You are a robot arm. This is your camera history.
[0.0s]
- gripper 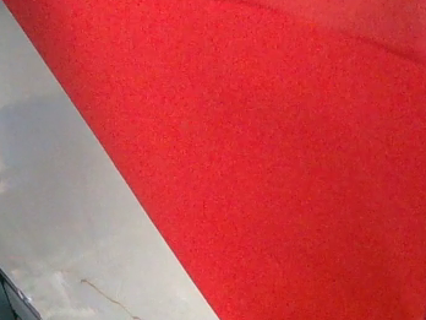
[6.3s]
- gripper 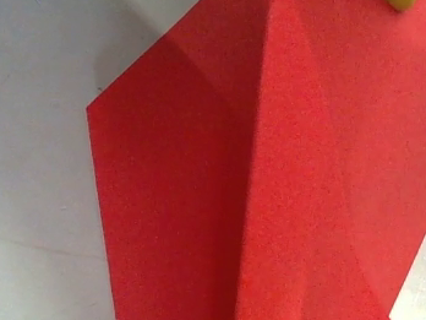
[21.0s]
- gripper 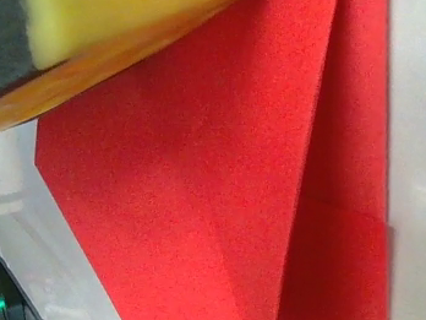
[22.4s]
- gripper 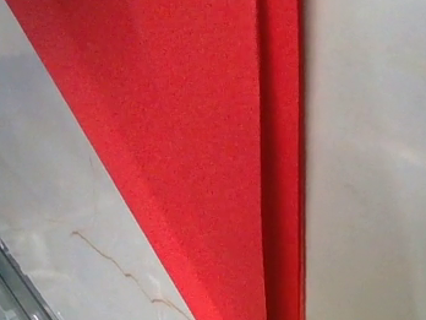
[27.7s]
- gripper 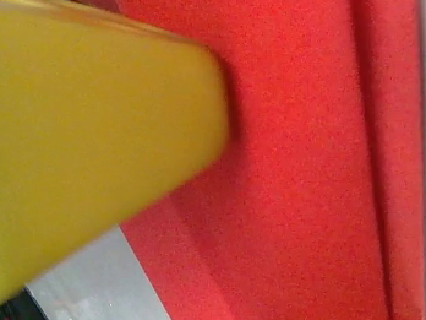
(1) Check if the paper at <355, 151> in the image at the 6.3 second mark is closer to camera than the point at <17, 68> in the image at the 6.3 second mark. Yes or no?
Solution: Yes
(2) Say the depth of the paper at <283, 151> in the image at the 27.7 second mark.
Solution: 6.9 centimetres
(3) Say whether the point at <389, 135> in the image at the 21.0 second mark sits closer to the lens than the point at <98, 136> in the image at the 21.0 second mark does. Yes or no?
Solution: Yes
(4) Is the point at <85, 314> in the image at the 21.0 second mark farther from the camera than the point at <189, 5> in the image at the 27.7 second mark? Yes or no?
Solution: Yes
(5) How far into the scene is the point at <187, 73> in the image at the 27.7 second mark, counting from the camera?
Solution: 6.3 centimetres
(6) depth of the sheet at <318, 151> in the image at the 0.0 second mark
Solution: 5.9 centimetres
